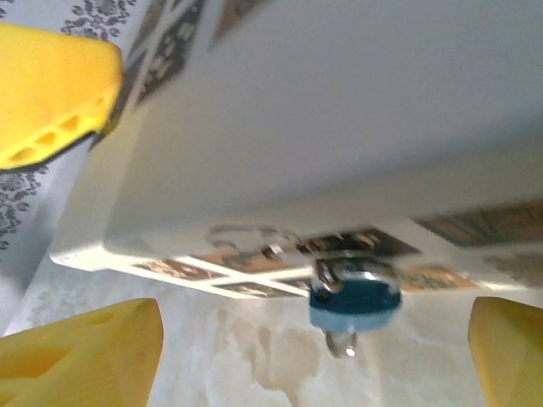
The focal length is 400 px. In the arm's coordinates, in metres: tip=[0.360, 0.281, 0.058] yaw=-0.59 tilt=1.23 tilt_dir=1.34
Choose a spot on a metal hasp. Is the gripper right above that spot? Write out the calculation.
Metal hasp: at (356, 297)
Where the gripper would land: (424, 347)
Gap right in the image ≈ 0.010 m, ignoring height (the point only appears left of the landing spot because of the viewpoint)
Gap up in the image ≈ 0.003 m
Image right, in the arm's axes = (cos(yaw), sin(yaw)) = (cos(-0.59), sin(-0.59)) = (0.831, -0.556)
Image up, in the arm's axes = (-sin(yaw), cos(yaw)) = (0.556, 0.831)
Move = gap right × image right + gap up × image up = 0.010 × (0.831, -0.556) + 0.003 × (0.556, 0.831) = (0.010, -0.003) m
Target = tip + move = (0.360, 0.281) + (0.010, -0.003) = (0.370, 0.278) m
Distance to move = √(0.010² + (-0.003)²) = 0.010 m
Lined up (within 0.02 m)? 0.010 < 0.02, so yes
